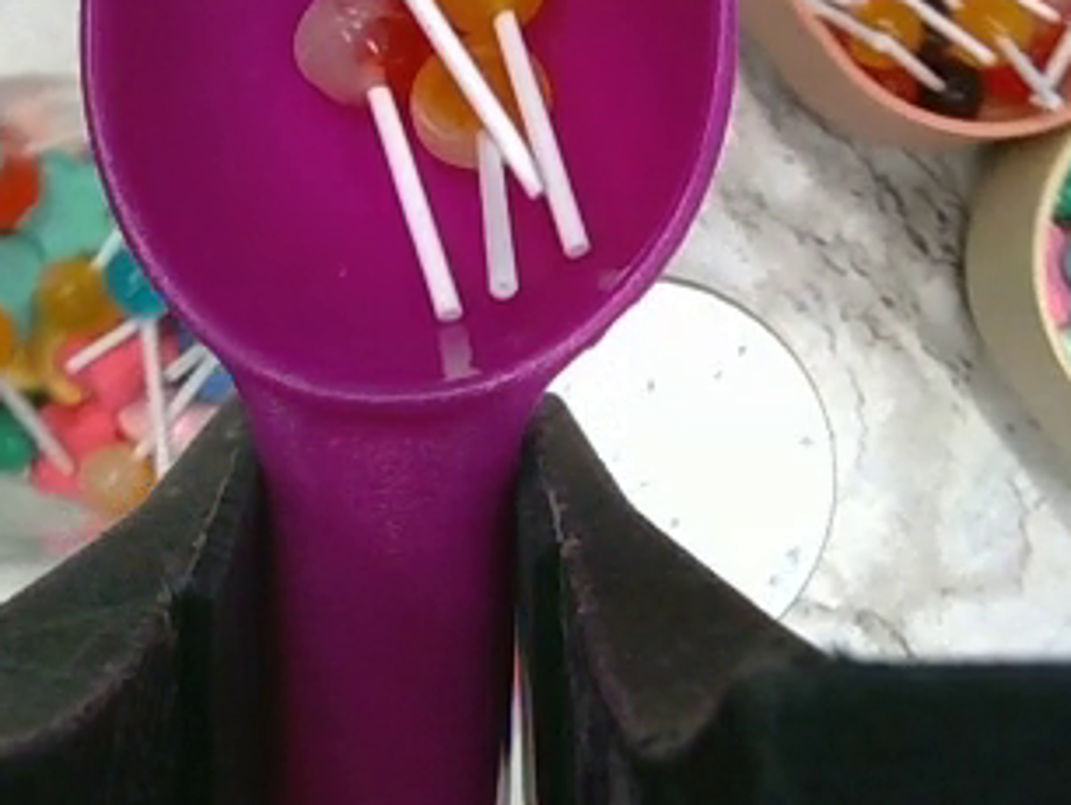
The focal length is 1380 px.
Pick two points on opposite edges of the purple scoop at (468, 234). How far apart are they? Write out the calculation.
True span ≈ 4.8 cm
Opposite edges: (131, 234), (677, 234)
Span in pixels = 677 - 131 = 546 px
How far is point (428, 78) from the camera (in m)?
0.143
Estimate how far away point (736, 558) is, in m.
0.280
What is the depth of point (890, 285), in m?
0.294
